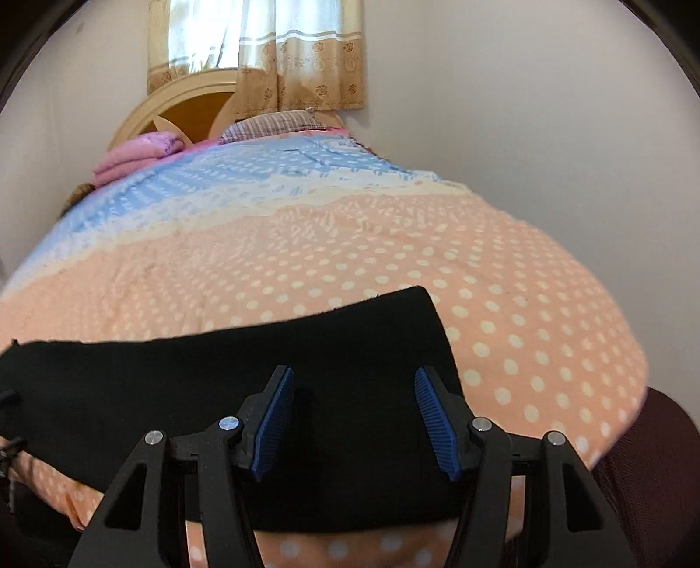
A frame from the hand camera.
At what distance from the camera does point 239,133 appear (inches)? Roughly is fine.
47
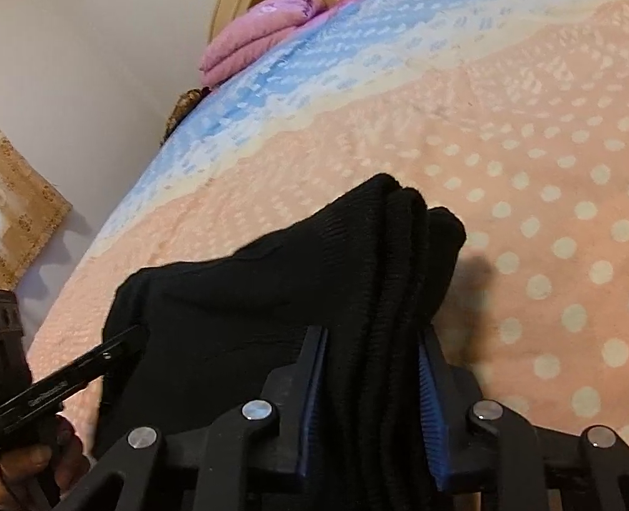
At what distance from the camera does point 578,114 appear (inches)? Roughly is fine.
6
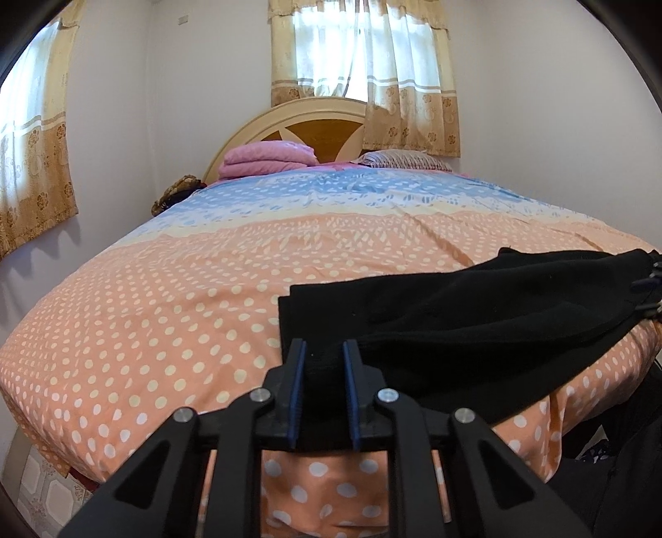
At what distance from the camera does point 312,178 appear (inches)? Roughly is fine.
40
